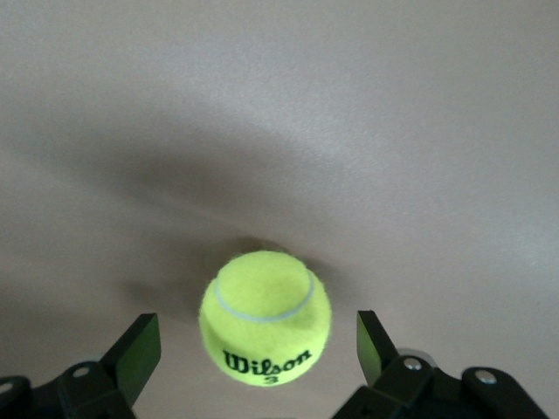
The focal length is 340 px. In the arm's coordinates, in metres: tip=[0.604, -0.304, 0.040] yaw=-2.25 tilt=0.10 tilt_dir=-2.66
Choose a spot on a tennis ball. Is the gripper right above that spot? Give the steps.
Tennis ball: at (265, 319)
Spot straight below the gripper: (259, 333)
Gap right in the picture ≈ 0.003 m
Gap up in the picture ≈ 0.013 m
Picture right, in the arm's axes = (cos(yaw), sin(yaw)) = (cos(-2.25), sin(-2.25)) = (-0.628, -0.778)
Picture up, in the arm's axes = (-sin(yaw), cos(yaw)) = (0.778, -0.628)
Move = gap right × picture right + gap up × picture up = 0.003 × (-0.628, -0.778) + 0.013 × (0.778, -0.628) = (0.008, -0.010) m
New position = tip + move = (0.604, -0.304) + (0.008, -0.010) = (0.612, -0.314) m
Length of the move = √(0.008² + (-0.010)²) = 0.013 m
Lined up (within 0.02 m)? 0.013 < 0.02, so yes
